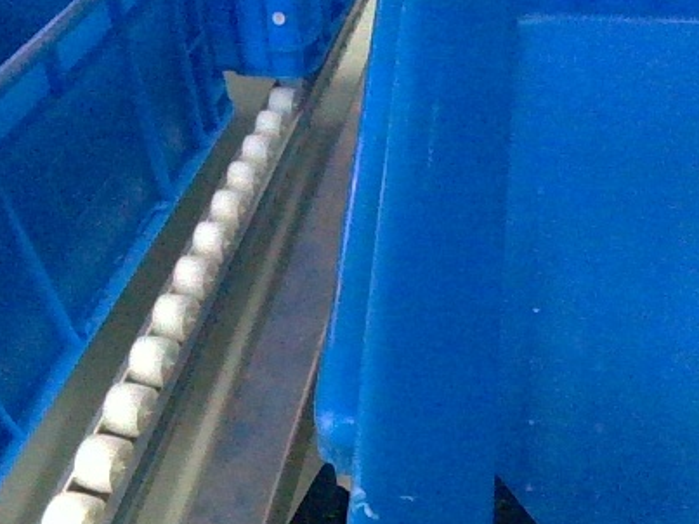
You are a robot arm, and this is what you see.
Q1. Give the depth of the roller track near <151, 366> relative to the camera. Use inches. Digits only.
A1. 16.4

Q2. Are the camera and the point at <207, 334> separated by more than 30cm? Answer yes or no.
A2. Yes

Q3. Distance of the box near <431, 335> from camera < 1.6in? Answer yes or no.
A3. No

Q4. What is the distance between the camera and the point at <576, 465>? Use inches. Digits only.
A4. 8.8

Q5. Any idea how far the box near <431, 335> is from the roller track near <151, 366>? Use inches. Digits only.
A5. 14.4

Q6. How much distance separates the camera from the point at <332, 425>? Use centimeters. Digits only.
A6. 8.7

